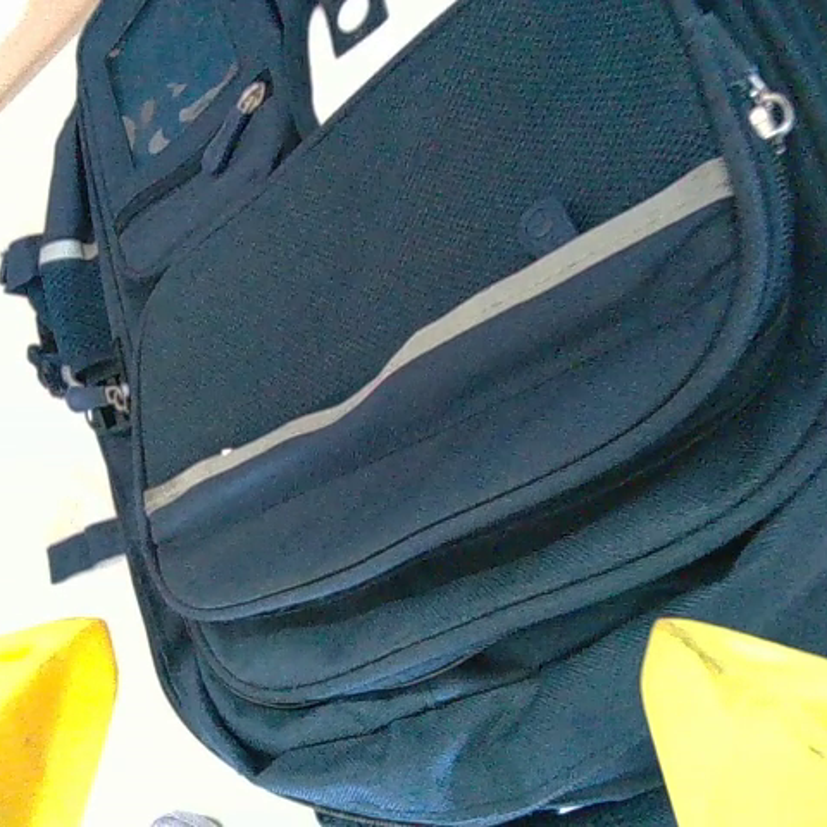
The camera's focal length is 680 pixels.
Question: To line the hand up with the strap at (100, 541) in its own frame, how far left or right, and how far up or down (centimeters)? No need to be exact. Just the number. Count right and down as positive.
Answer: (-17, +18)

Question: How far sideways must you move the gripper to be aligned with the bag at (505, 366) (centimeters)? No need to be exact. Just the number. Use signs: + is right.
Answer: +3

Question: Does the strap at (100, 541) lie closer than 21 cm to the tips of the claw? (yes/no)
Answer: No.

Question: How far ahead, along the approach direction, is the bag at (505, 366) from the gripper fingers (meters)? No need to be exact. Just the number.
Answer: 0.07

